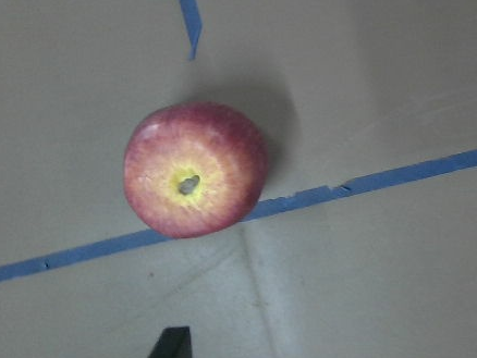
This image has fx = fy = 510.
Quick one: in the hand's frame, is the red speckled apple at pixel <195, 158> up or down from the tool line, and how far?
up: 45 mm
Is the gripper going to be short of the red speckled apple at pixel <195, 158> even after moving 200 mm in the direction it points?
nope
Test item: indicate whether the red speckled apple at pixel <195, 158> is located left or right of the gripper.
left
